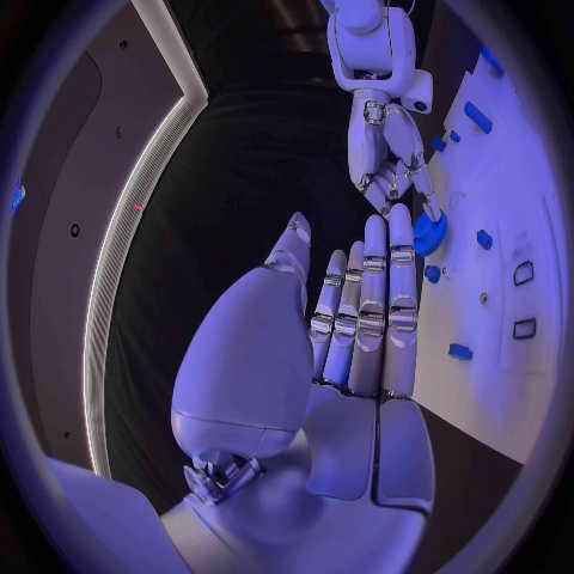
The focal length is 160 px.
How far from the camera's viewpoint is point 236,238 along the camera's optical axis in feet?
2.278

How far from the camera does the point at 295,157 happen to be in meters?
0.711

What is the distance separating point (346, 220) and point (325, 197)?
121 mm

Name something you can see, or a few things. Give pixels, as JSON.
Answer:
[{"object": "gear", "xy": [429, 233]}]

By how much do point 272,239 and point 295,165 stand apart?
13.13 inches

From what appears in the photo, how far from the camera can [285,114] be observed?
0.799 metres

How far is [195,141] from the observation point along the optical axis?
3.210 feet

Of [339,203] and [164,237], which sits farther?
[164,237]

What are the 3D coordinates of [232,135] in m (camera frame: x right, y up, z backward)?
(-0.385, 0.809, -0.862)

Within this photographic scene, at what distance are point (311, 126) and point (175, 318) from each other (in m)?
1.111

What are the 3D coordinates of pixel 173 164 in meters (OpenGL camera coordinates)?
(-0.971, 0.820, -0.995)

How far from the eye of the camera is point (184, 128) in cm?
106.1

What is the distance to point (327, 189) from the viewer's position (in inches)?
25.46

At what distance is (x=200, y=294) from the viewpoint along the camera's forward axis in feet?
2.257

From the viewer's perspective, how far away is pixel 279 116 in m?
0.804

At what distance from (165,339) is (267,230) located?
0.706 m
